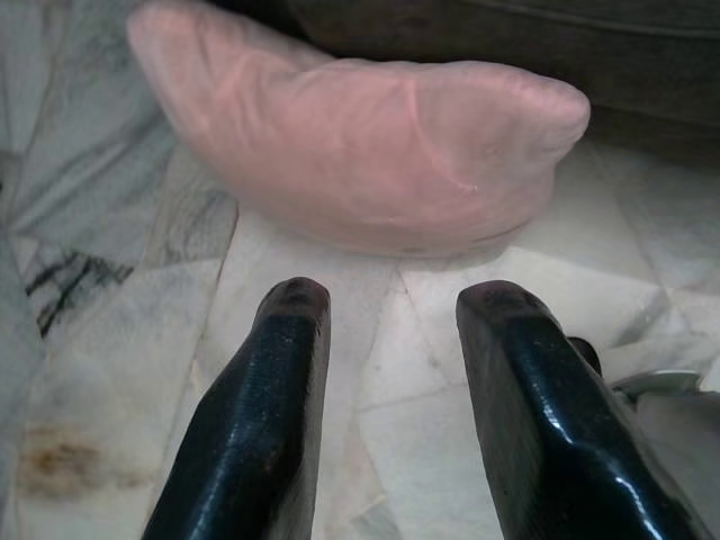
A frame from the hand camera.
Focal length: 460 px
Which one is closer to the lens, the spot at pixel (403, 462) or the spot at pixel (521, 155), in this image? Reply in plain English.
From the camera's viewpoint, the closer of the spot at pixel (403, 462) and the spot at pixel (521, 155) is the spot at pixel (521, 155).
Camera-to-spot at pixel (356, 403) range? Roughly is fine. Reply in plain English.
The depth of the spot at pixel (356, 403) is 65 centimeters.
The spot at pixel (332, 491) or the spot at pixel (406, 109), which one's closer? Reply in plain English.
Between the spot at pixel (406, 109) and the spot at pixel (332, 491), the lens is nearest to the spot at pixel (406, 109).
Which of the spot at pixel (61, 284) and the spot at pixel (529, 84) is at the greater distance from the camera? Reply in plain English.
Seen from the camera, of the spot at pixel (61, 284) and the spot at pixel (529, 84) the further one is the spot at pixel (61, 284).
Calculate the distance from the spot at pixel (521, 155) to the spot at pixel (356, 403). Roughly is fine. Reply in plain English.
Measured in 3D, the distance from the spot at pixel (521, 155) to the spot at pixel (356, 403) is 43 centimeters.
